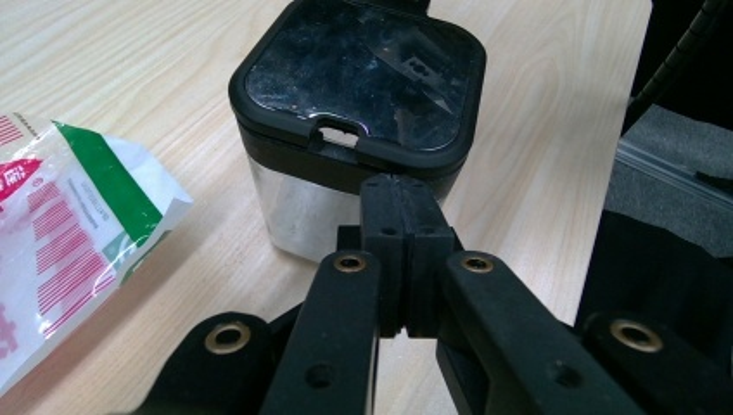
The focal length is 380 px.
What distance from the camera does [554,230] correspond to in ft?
0.657

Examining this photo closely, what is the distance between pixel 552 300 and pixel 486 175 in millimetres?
76

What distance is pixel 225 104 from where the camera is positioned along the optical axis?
22.6cm

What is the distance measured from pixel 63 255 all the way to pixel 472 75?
5.70 inches

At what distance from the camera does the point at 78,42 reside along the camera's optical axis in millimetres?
244

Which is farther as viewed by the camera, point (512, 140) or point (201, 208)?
point (512, 140)

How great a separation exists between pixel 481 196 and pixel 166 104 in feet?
0.626

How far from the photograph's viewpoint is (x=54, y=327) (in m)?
0.111

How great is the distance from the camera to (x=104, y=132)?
0.207 m

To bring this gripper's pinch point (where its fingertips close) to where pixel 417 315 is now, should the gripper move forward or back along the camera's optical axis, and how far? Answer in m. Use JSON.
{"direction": "back", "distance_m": 0.029}

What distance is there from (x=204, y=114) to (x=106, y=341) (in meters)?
0.129

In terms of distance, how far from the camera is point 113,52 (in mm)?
242

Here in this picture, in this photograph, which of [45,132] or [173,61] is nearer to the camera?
[45,132]

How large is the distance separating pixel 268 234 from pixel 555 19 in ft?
0.996

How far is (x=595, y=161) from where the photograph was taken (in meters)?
0.231

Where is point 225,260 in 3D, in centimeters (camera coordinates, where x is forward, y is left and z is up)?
(17.4, 6.5, -2.4)

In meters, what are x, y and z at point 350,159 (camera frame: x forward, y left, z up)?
(0.103, 0.004, 0.013)

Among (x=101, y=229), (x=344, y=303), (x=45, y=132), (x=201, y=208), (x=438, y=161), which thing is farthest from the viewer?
(x=201, y=208)

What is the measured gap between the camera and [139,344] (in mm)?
151

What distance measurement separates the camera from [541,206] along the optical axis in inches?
8.18

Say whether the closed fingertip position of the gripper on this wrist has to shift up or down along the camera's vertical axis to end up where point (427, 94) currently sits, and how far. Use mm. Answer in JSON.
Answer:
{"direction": "up", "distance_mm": 37}

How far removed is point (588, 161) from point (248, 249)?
20.6cm

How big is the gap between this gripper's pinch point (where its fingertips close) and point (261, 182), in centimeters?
4.9

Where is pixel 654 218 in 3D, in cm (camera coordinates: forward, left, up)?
(101.4, -78.5, -3.0)

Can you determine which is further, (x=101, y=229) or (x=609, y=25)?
(x=609, y=25)

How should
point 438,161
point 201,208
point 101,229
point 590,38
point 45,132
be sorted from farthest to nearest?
point 590,38, point 201,208, point 45,132, point 101,229, point 438,161

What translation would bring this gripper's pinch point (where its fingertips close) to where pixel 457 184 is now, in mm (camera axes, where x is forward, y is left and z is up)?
(99, -41, 15)
